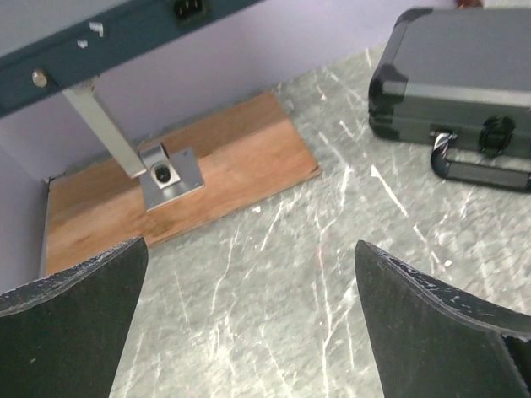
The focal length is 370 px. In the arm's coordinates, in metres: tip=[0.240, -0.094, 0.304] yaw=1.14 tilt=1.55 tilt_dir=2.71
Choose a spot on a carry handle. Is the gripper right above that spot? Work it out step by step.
Carry handle: pixel (524, 181)
Spot straight below the gripper: (320, 392)
Gap right in the picture ≈ 0.270 m
Gap up in the picture ≈ 0.217 m
Picture right, in the arm's axes = (cos(yaw), sin(yaw)) = (cos(1.14), sin(1.14)) = (0.418, 0.909)
Picture up, in the arm's axes = (-sin(yaw), cos(yaw)) = (-0.909, 0.418)
Move = gap right × picture right + gap up × picture up = 0.270 × (0.418, 0.909) + 0.217 × (-0.909, 0.418) = (-0.084, 0.336) m
New position = tip + move = (0.240, -0.094) + (-0.084, 0.336) = (0.156, 0.242) m
Length of the move = √((-0.084)² + 0.336²) = 0.346 m
Lined up (within 0.02 m)? 0.346 ≥ 0.02, so no
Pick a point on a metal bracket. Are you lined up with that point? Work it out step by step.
Metal bracket: pixel (169, 174)
Spot straight below the gripper: (320, 392)
Gap right in the picture ≈ -0.196 m
Gap up in the picture ≈ 0.292 m
Picture right, in the arm's axes = (cos(yaw), sin(yaw)) = (cos(1.14), sin(1.14)) = (0.418, 0.909)
Picture up, in the arm's axes = (-sin(yaw), cos(yaw)) = (-0.909, 0.418)
Move = gap right × picture right + gap up × picture up = -0.196 × (0.418, 0.909) + 0.292 × (-0.909, 0.418) = (-0.347, -0.056) m
New position = tip + move = (0.240, -0.094) + (-0.347, -0.056) = (-0.107, -0.150) m
Length of the move = √((-0.347)² + (-0.056)²) = 0.351 m
Lined up (within 0.02 m)? 0.351 ≥ 0.02, so no
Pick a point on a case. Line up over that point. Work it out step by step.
Case: pixel (497, 82)
Spot straight below the gripper: (320, 392)
Gap right in the picture ≈ 0.253 m
Gap up in the picture ≈ 0.311 m
Picture right, in the arm's axes = (cos(yaw), sin(yaw)) = (cos(1.14), sin(1.14)) = (0.418, 0.909)
Picture up, in the arm's axes = (-sin(yaw), cos(yaw)) = (-0.909, 0.418)
Move = gap right × picture right + gap up × picture up = 0.253 × (0.418, 0.909) + 0.311 × (-0.909, 0.418) = (-0.177, 0.360) m
New position = tip + move = (0.240, -0.094) + (-0.177, 0.360) = (0.063, 0.266) m
Length of the move = √((-0.177)² + 0.360²) = 0.401 m
Lined up already (within 0.02 m)? 0.401 ≥ 0.02, so no
